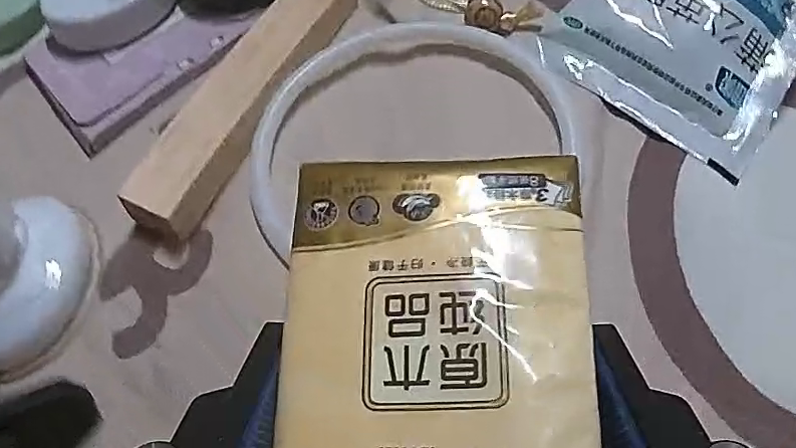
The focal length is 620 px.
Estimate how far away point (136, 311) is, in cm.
13.0
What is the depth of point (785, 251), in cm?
13.0
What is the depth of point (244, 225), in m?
0.143
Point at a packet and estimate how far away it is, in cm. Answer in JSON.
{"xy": [439, 398], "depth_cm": 9.1}
